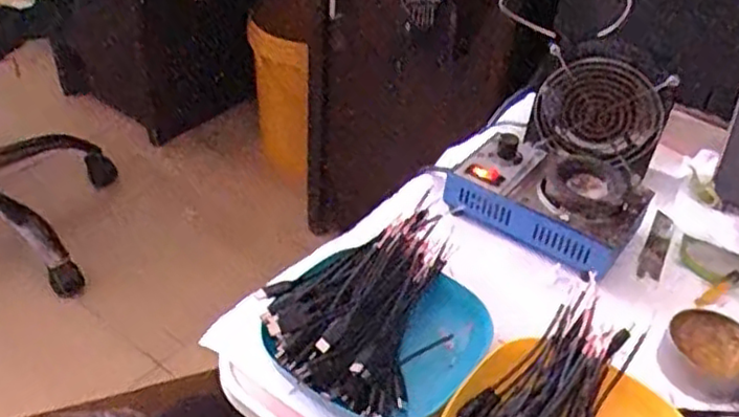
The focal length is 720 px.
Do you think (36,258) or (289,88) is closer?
(36,258)

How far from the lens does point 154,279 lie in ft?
4.463

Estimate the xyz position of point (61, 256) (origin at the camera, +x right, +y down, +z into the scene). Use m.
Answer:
(-0.534, 0.082, 1.247)

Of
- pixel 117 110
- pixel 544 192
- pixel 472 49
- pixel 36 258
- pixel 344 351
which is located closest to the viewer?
pixel 344 351

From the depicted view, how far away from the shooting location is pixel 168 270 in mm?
1351

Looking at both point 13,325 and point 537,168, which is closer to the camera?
point 537,168

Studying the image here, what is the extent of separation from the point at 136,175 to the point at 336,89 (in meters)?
0.427

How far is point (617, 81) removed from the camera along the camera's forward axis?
0.646 m

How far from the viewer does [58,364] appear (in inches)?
55.05

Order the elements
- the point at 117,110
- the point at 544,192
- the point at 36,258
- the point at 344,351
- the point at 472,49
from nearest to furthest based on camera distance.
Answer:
the point at 344,351
the point at 544,192
the point at 472,49
the point at 36,258
the point at 117,110

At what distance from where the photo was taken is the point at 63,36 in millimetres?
1374

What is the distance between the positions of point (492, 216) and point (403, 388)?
0.595 feet

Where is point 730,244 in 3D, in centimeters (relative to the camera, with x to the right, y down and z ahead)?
(30.5, 3.1, 61.0)

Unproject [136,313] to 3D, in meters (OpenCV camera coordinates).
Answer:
(-0.448, 0.202, 1.386)

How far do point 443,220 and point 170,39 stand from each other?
44.81 inches

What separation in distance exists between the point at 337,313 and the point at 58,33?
3.654 ft

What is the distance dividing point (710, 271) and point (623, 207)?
0.319ft

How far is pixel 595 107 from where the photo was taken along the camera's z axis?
66.4 cm

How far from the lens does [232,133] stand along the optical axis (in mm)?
1394

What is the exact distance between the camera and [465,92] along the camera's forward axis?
98.4 cm

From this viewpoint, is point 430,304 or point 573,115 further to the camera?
point 573,115

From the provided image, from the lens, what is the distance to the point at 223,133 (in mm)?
1394

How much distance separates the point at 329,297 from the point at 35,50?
116.3 centimetres
